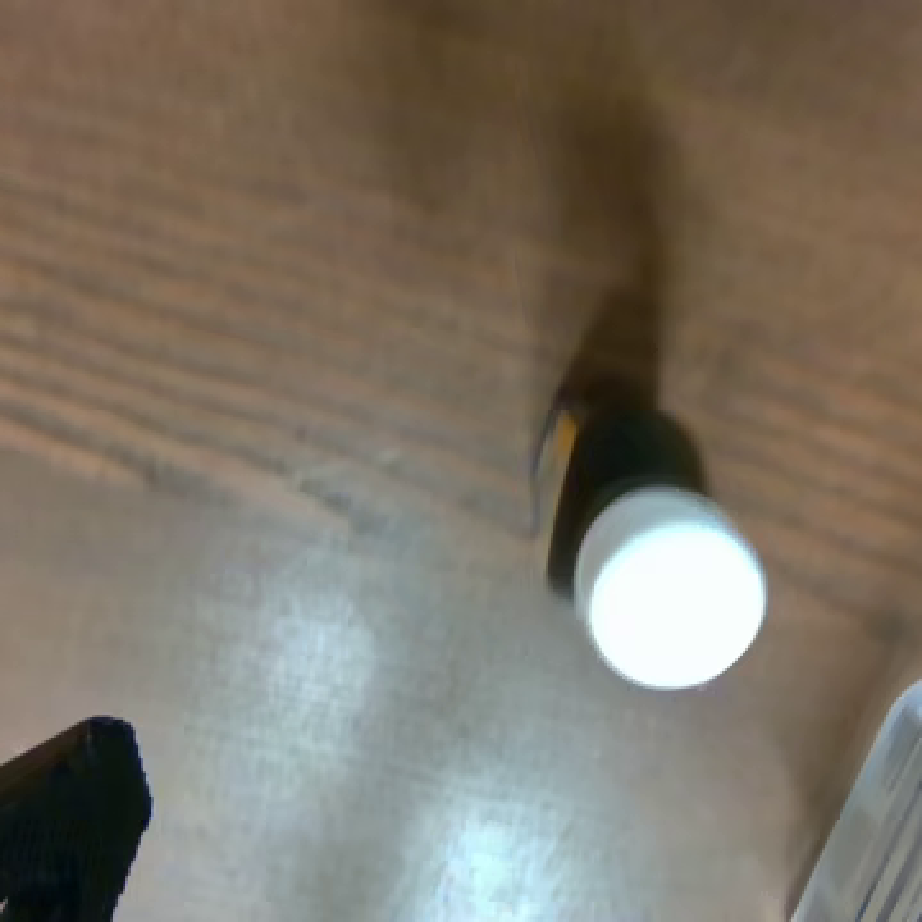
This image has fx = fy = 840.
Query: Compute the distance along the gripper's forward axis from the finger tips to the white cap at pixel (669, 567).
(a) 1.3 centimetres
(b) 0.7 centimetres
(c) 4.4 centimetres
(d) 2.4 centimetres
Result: (c)
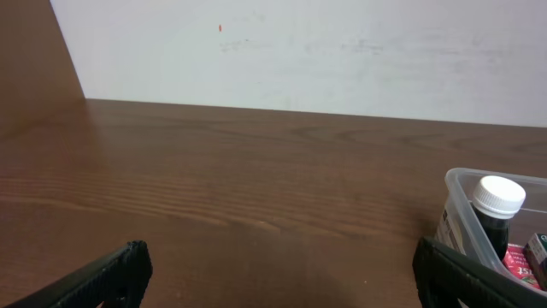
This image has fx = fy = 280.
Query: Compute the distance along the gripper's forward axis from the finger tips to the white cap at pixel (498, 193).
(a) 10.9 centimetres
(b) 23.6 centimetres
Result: (a)
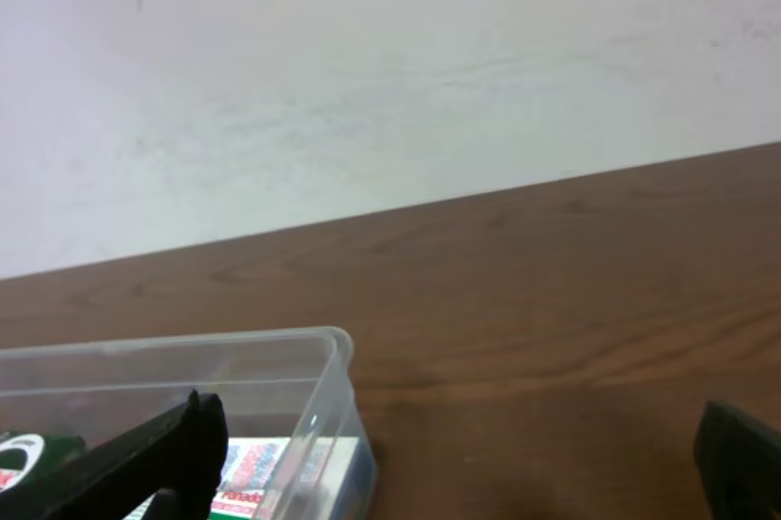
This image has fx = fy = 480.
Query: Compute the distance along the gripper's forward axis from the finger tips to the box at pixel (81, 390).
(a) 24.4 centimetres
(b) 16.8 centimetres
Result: (b)
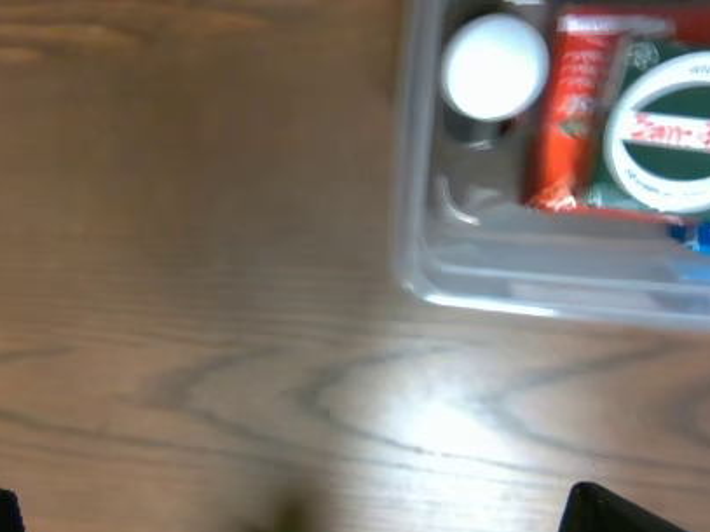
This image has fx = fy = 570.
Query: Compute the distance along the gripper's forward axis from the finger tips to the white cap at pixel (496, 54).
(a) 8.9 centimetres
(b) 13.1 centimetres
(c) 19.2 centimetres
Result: (c)
